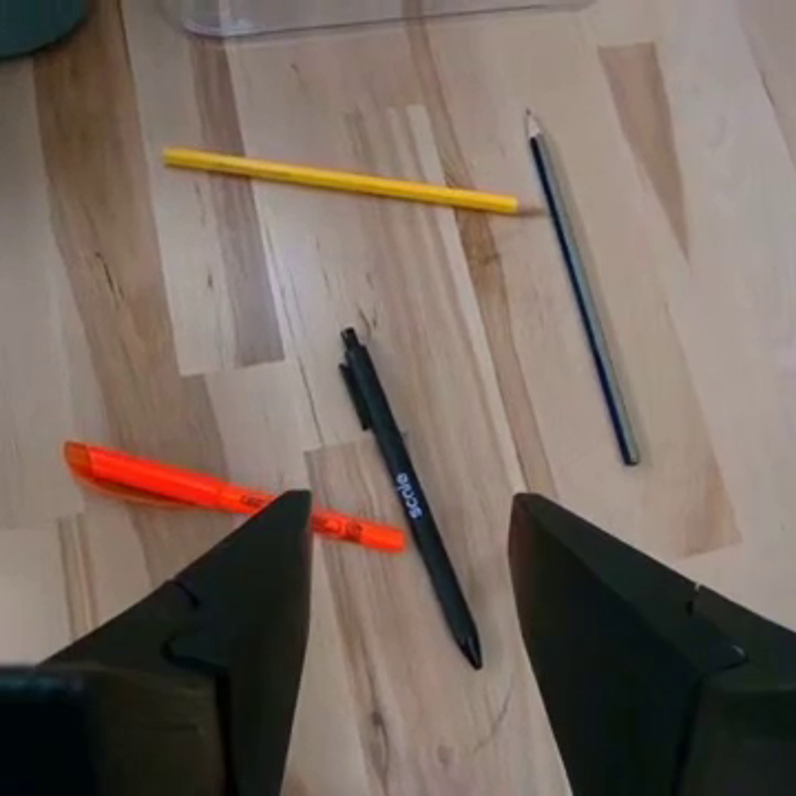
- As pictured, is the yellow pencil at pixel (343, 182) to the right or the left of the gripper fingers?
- left
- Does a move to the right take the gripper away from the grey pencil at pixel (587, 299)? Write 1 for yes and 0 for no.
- 0
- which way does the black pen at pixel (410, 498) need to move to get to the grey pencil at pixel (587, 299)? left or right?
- right
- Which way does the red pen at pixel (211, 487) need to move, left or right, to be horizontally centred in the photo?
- right
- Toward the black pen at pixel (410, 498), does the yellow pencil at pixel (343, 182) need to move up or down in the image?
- down
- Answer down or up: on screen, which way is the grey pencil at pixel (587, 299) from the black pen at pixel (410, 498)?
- up
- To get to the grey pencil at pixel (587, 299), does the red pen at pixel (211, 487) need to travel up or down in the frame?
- up
